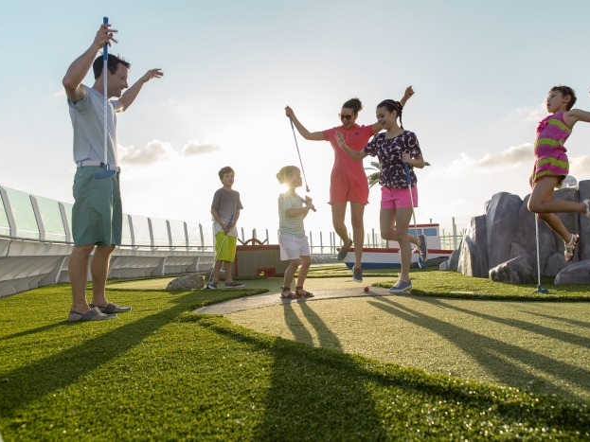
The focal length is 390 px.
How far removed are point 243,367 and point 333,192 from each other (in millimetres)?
3336

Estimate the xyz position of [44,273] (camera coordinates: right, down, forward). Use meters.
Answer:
(-5.00, 1.04, 8.01)

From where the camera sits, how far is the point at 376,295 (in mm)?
3883

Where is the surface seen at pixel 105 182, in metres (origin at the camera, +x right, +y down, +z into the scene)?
(-1.41, -0.29, 2.97)

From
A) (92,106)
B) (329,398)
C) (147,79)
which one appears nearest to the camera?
(329,398)

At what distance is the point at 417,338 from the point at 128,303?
128 inches

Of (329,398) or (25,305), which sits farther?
(25,305)

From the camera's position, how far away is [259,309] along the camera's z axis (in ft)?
10.6

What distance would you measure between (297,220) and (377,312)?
1807mm

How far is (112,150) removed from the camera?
3.14 metres

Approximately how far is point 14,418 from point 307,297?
304 centimetres

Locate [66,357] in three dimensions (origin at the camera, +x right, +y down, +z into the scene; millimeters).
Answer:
(-1014, 607, 1784)

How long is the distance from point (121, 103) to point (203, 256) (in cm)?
1516

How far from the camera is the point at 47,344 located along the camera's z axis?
2.09 metres

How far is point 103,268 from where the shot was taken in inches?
126

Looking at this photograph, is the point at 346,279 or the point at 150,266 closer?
the point at 346,279

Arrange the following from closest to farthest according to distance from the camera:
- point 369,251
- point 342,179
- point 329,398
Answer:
point 329,398, point 342,179, point 369,251

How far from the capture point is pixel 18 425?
3.56 feet

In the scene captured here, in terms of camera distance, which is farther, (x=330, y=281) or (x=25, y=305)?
(x=330, y=281)

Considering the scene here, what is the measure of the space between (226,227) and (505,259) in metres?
4.37

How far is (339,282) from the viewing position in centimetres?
642

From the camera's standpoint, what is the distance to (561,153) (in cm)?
357

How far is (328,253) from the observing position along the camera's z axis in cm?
3260
